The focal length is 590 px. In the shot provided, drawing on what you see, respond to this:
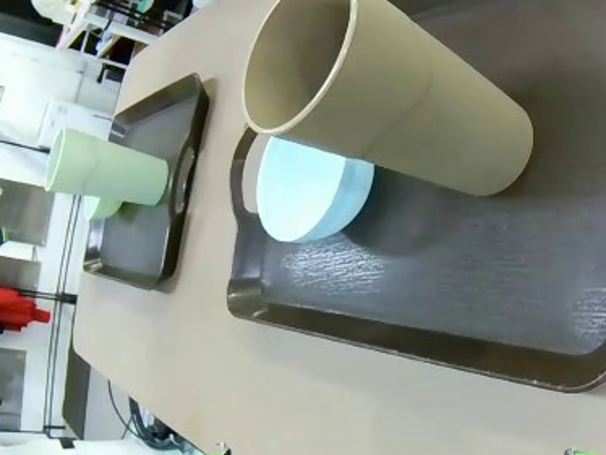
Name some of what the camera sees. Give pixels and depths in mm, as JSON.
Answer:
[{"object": "tray", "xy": [514, 287], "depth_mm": 332}, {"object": "tan cup", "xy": [384, 81], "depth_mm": 253}]

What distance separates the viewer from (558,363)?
288mm

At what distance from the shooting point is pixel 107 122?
14.174 ft

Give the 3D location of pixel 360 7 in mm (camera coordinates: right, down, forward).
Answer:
(22, -95, 240)

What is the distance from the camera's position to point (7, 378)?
393.5 cm

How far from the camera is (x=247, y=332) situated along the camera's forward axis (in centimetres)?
57.0

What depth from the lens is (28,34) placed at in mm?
4128

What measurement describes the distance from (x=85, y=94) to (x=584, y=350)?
4.666 metres

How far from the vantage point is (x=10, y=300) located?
12.487 feet

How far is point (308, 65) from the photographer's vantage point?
318mm

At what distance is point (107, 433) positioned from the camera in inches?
132.12

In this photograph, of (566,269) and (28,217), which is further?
(28,217)

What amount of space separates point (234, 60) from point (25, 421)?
13.762ft

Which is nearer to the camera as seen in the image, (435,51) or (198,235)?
(435,51)

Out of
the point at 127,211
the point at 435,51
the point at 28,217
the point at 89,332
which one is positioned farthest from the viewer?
the point at 28,217

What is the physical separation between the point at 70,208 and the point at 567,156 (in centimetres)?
445.7

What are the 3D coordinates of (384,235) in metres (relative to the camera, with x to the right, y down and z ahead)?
(0.060, 0.006, 0.433)

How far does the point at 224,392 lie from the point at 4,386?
408.4cm
